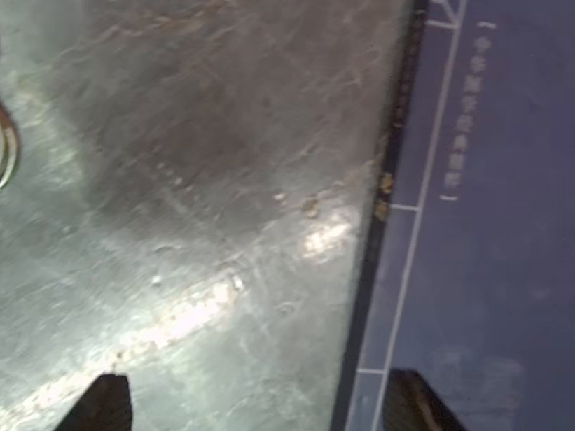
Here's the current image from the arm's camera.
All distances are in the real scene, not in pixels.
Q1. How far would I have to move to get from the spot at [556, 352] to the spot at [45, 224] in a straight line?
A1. 0.160 m.

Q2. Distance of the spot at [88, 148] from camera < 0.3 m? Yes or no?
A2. Yes.

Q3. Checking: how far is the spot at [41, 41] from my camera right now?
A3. 0.112 m.

